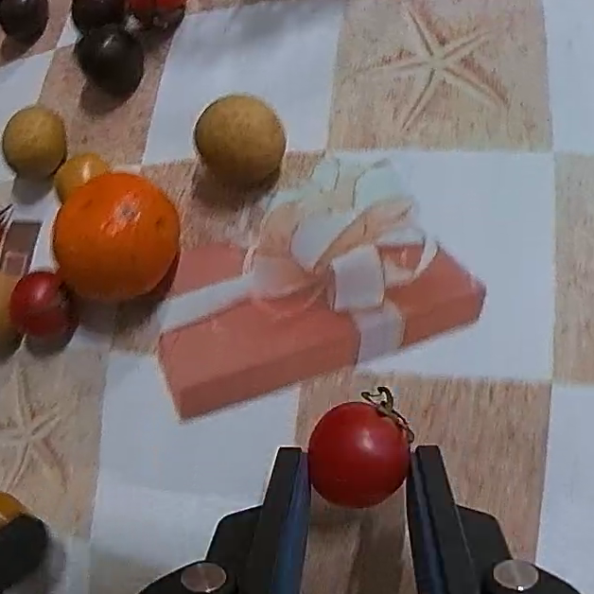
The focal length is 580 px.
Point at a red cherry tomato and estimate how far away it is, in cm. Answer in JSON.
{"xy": [358, 454], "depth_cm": 11.1}
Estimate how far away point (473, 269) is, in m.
0.151
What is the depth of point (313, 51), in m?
0.176
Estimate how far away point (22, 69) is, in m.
0.214
